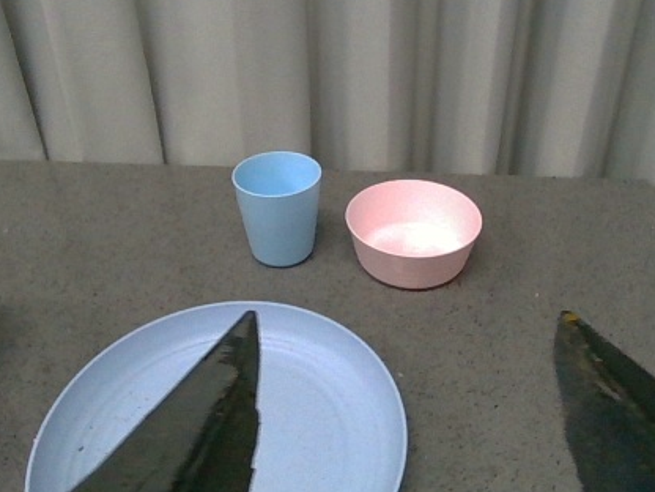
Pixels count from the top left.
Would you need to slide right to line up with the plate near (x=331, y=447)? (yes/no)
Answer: no
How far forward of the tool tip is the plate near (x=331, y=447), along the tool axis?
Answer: 0.186 m from the fingertips.
